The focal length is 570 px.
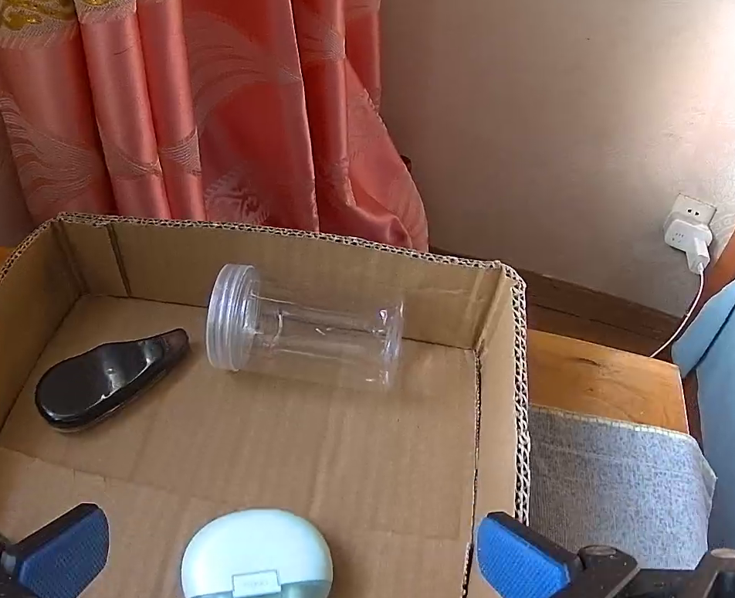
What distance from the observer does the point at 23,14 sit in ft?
1.022

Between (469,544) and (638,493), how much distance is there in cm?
11.7

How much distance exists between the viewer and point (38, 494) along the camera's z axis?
0.749 feet

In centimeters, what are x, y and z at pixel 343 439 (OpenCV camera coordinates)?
(-1.1, 6.8, 27.4)

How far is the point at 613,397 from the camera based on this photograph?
0.326m

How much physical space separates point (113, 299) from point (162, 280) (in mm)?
39

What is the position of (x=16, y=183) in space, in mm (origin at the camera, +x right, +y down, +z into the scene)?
(-324, -121, 463)

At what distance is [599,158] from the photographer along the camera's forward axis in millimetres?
937

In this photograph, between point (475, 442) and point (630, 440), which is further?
point (630, 440)

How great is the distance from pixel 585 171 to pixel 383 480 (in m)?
0.858

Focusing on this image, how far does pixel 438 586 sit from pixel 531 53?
2.738 feet

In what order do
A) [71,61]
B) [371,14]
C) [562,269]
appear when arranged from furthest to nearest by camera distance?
1. [562,269]
2. [371,14]
3. [71,61]

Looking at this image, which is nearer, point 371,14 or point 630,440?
point 630,440

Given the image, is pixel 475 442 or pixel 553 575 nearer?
pixel 553 575

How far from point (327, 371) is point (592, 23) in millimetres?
772

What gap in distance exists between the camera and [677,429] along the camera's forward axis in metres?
0.315

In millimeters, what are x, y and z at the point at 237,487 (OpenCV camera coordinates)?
(-59, 86, 250)

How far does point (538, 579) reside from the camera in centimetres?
9.8

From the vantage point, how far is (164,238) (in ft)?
0.949

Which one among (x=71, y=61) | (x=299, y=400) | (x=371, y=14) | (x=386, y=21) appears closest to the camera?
(x=299, y=400)

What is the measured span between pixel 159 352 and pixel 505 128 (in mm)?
807

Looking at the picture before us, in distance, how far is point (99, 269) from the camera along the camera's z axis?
308 mm

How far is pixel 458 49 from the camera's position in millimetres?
854
